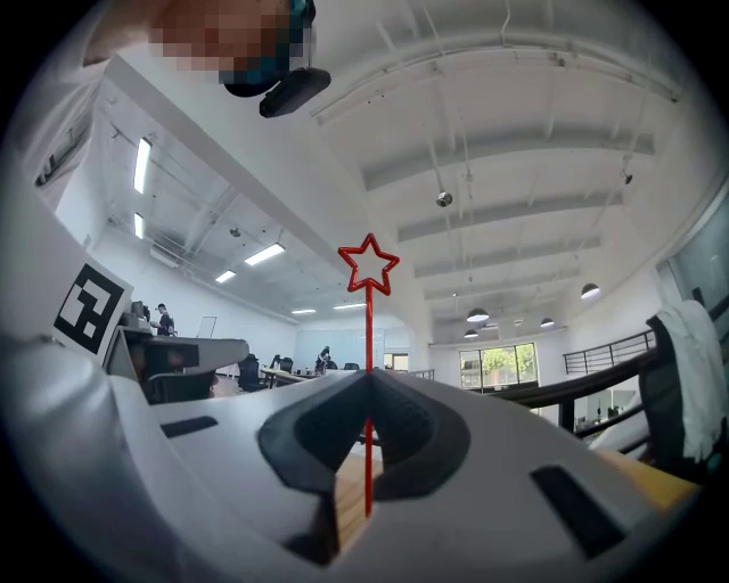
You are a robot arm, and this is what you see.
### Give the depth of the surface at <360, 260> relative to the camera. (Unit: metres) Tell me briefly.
2.06 metres from the camera.

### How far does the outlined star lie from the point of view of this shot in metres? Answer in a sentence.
That's 2.25 metres.

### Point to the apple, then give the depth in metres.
I'd need a view that shows the apple, and this one doesn't.

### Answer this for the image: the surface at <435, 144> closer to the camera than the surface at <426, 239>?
Yes.

